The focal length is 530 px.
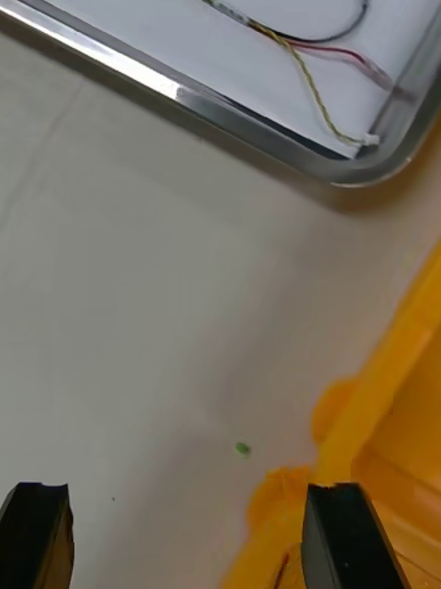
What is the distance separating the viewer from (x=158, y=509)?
0.314 m

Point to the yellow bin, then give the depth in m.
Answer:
(428,310), 0.236 m

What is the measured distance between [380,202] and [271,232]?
6.3 cm

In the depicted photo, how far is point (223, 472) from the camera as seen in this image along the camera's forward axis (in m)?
0.312

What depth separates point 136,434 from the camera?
1.024 ft

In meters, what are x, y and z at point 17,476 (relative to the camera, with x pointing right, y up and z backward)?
(-0.122, -0.109, -0.318)

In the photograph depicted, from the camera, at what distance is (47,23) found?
0.929 ft

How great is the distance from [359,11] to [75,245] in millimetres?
212

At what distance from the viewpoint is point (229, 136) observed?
11.69 inches

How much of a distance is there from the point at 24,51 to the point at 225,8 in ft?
0.404

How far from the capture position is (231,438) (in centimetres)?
31.0

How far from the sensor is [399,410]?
1.002 feet

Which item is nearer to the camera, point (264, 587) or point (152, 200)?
point (264, 587)

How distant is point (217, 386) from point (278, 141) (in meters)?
0.141

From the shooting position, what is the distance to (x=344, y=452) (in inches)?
9.54

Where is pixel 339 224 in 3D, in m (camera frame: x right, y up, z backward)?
(0.067, 0.040, -0.299)
